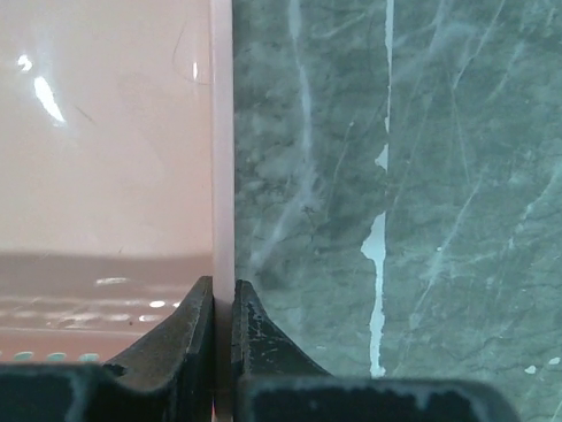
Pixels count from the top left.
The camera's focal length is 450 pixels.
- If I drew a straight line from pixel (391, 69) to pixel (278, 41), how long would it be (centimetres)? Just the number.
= 4.8
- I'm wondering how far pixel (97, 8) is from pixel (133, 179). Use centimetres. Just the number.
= 7.6
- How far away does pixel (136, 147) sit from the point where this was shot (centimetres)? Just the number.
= 20.5
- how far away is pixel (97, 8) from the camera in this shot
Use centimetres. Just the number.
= 19.6
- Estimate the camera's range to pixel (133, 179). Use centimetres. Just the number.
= 20.8
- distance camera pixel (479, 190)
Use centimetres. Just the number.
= 19.9
